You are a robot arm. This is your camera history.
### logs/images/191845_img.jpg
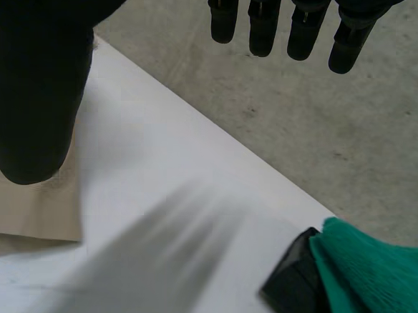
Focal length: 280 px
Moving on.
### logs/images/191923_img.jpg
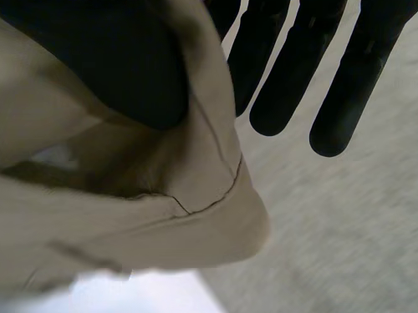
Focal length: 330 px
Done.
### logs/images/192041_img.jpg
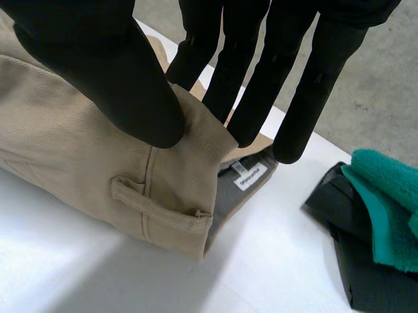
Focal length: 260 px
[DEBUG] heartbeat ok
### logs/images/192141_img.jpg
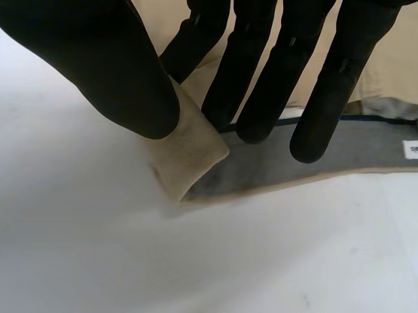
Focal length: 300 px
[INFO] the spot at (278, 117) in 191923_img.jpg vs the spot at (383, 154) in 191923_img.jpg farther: the spot at (383, 154) in 191923_img.jpg
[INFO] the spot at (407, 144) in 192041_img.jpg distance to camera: 23.0 in
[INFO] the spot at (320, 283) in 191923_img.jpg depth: 22.8 in
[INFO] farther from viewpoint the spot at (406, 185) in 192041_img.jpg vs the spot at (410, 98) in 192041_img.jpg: the spot at (410, 98) in 192041_img.jpg
